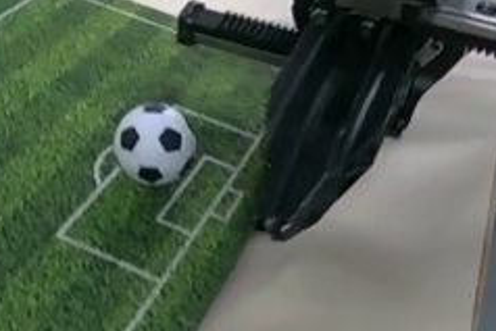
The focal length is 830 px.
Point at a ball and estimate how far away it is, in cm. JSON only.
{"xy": [157, 142], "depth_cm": 23.0}
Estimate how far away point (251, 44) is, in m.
0.264
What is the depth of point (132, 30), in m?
0.309
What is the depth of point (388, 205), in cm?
25.2
